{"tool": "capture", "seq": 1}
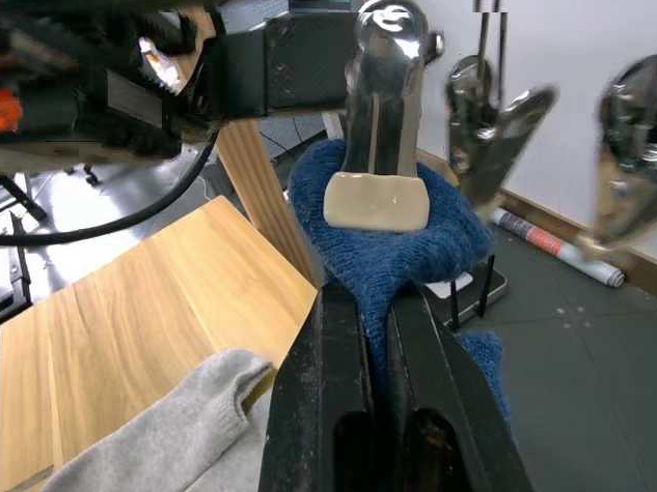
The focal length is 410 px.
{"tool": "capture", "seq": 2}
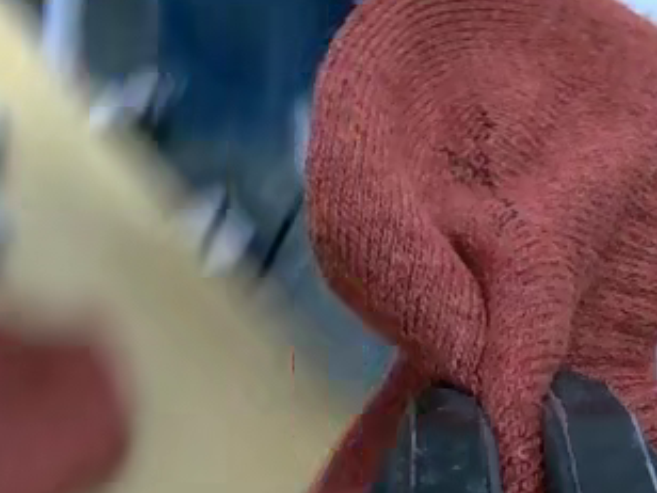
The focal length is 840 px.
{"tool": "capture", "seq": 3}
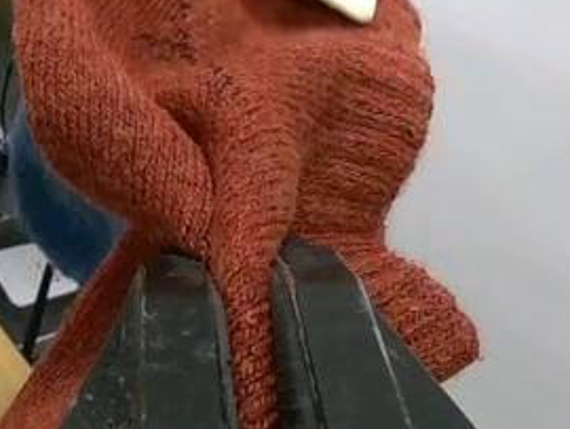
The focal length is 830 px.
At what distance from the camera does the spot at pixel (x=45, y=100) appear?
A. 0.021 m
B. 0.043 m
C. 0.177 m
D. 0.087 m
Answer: D.
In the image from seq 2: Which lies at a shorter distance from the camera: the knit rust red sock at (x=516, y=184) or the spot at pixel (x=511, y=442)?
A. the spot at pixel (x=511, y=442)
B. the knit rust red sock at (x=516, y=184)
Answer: A.
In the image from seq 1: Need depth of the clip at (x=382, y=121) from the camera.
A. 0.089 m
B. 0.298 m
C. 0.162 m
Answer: A.
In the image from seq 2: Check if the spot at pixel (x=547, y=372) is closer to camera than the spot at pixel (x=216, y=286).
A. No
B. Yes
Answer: B.
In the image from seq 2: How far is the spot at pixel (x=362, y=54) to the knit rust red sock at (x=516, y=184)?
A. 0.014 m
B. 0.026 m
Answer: B.
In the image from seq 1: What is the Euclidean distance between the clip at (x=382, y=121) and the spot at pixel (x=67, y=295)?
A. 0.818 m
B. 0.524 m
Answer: B.
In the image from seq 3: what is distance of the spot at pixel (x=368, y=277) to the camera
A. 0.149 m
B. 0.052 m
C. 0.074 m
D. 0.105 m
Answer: D.
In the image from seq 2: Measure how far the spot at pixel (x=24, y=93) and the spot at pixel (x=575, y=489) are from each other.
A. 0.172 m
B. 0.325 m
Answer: B.
